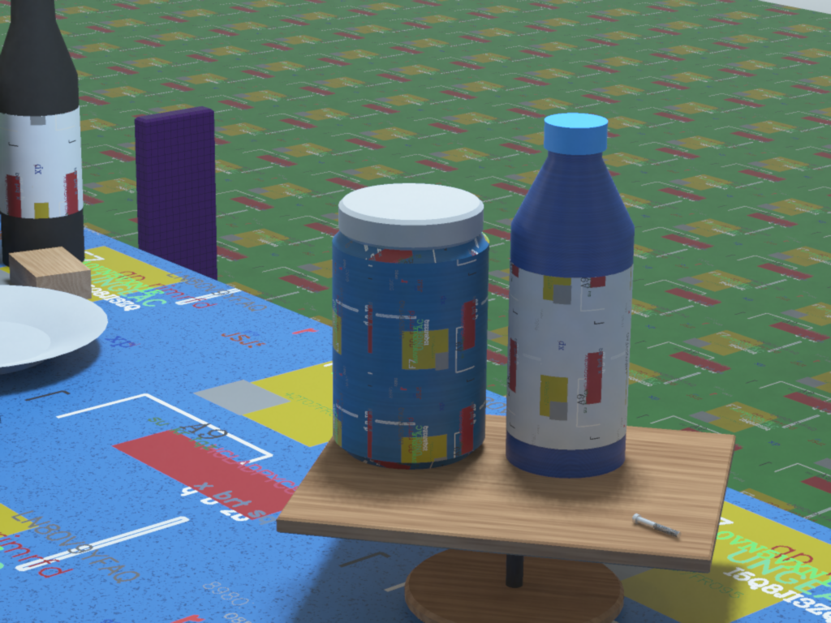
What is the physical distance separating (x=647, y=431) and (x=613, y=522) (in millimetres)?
119

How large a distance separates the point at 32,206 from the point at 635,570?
0.638m

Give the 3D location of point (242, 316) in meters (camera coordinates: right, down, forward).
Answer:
(-0.118, 0.004, 1.532)

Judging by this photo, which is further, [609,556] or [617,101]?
[617,101]

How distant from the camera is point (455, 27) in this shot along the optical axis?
6.257 metres

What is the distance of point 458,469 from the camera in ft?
3.605

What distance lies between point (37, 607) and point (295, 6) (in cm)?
554.8

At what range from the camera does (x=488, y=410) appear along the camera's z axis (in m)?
1.366

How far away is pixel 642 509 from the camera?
3.456ft

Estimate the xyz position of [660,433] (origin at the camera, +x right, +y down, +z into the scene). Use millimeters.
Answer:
(125, 62, 1147)

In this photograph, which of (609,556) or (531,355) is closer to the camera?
(609,556)

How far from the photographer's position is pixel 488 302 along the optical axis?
3.909m

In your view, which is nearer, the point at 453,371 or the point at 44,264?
the point at 453,371

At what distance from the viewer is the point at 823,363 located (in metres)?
3.624

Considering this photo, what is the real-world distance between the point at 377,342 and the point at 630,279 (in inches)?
4.93

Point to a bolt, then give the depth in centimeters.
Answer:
(655, 526), 102.8 centimeters

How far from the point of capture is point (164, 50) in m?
5.924

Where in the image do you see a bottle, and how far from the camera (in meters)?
[570,310], 1.062 meters

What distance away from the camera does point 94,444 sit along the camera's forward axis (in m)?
1.307
